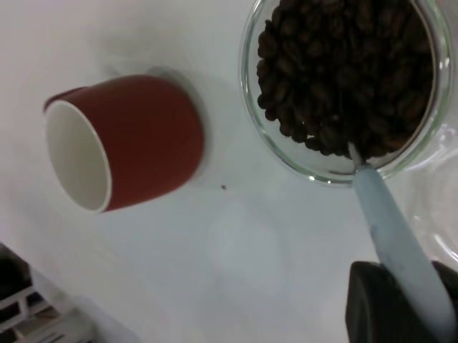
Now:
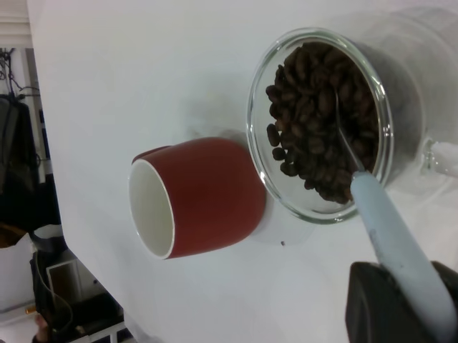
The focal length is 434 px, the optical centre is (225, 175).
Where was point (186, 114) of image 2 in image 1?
[104, 51]
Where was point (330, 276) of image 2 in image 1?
[275, 216]
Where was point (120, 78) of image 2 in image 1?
[16, 11]
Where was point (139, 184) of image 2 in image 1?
[60, 131]
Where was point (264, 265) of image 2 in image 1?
[203, 212]
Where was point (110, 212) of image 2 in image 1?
[14, 169]
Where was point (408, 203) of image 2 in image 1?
hidden
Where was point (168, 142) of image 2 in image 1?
[83, 85]
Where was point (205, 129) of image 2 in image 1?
[129, 68]
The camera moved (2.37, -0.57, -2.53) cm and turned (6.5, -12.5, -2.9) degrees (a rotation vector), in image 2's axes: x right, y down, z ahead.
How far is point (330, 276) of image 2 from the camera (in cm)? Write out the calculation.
Same point in image 1: (275, 216)
Lens distortion: small
With the camera's turn undone = (275, 216) rotated by (-6.5, 12.5, 2.9) degrees = (373, 275)
Parallax in x = 373 − 330 = 43 px
Pixels from centre = 373 − 225 = 148 px
Depth = (focal length × move right − pixels from centre × move ahead) / parallax = (434 × 2.37 − 148 × (-2.53)) / 43 = (1028.58 − (-374.44)) / 43 = 1403.02 / 43 = 32.6 cm
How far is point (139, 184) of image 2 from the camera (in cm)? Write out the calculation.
Same point in image 1: (60, 131)
Lens distortion: small
With the camera's turn undone = (60, 131) rotated by (-6.5, 12.5, 2.9) degrees = (163, 176)
Parallax in x = 163 − 139 = 24 px
Pixels from centre = 163 − 225 = -62 px
Depth = (focal length × move right − pixels from centre × move ahead) / parallax = (434 × 2.37 − (-62) × (-2.53)) / 24 = (1028.58 − 156.86) / 24 = 871.72 / 24 = 36.3 cm
